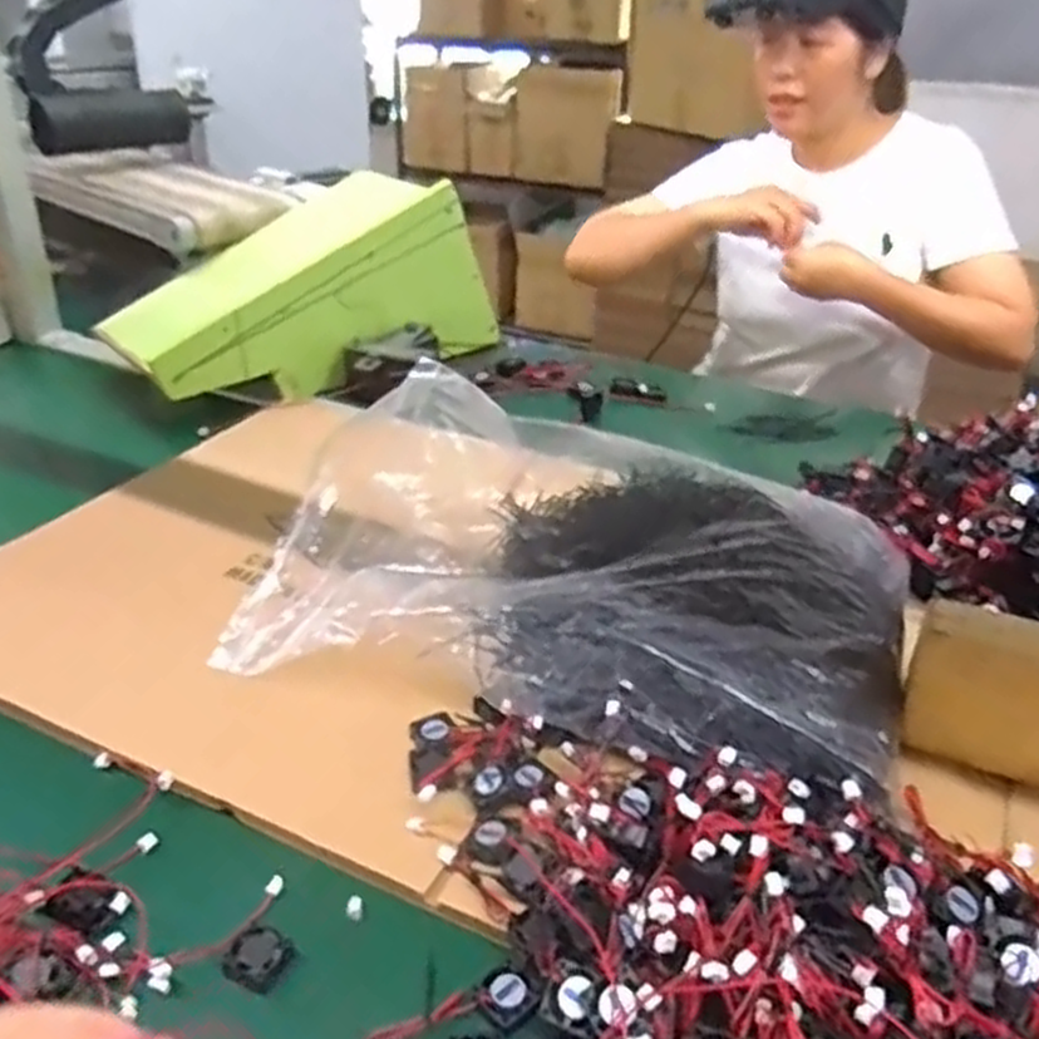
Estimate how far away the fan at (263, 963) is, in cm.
45.7
